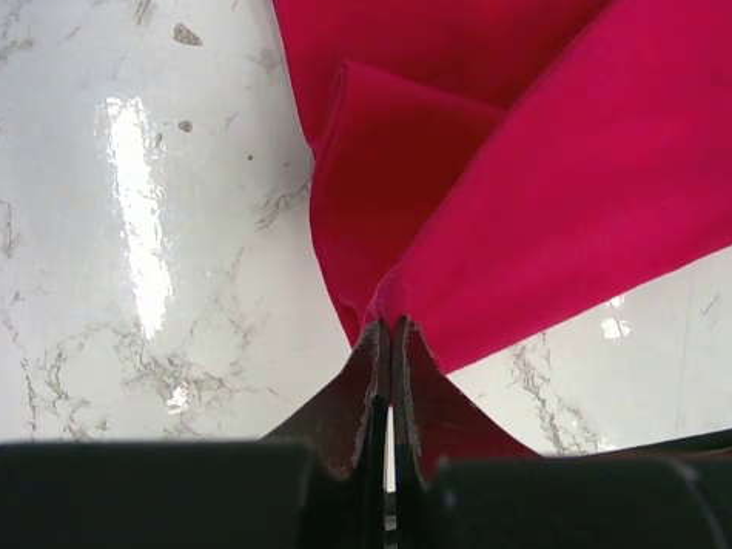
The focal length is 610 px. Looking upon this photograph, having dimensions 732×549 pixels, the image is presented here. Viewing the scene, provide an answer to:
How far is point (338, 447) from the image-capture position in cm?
7.6

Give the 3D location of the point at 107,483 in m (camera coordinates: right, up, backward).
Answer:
(-0.014, -0.011, -0.034)

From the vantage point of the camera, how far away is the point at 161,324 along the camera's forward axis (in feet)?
0.848

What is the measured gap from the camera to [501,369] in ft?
0.974

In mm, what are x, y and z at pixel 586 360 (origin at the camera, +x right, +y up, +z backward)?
(113, -44, -306)

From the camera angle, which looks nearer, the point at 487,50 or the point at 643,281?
the point at 487,50

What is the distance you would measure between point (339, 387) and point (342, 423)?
1.5 centimetres

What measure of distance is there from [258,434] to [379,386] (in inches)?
7.66

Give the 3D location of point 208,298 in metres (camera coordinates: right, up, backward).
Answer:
(-0.066, -0.010, -0.259)

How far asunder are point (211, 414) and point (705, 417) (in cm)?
26.8

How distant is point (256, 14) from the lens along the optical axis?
23.2 centimetres

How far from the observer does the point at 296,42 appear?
0.234 meters

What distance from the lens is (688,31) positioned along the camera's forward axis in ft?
0.836

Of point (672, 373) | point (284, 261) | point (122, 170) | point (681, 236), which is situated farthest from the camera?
point (672, 373)

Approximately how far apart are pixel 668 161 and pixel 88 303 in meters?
0.260

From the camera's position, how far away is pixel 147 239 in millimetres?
248

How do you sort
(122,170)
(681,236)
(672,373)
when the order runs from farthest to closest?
(672,373), (681,236), (122,170)

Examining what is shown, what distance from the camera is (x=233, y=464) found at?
0.111 ft

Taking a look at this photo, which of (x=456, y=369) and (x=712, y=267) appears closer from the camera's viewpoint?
(x=456, y=369)

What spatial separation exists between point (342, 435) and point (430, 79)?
0.196m

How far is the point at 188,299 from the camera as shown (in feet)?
0.845

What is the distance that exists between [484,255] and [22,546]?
0.233 metres

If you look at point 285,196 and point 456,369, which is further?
point 456,369
